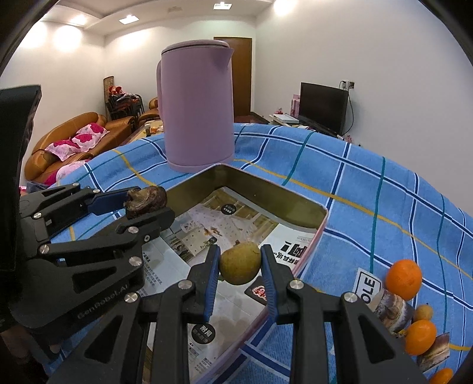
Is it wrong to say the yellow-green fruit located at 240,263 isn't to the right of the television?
No.

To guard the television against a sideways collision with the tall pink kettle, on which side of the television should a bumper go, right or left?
Left.

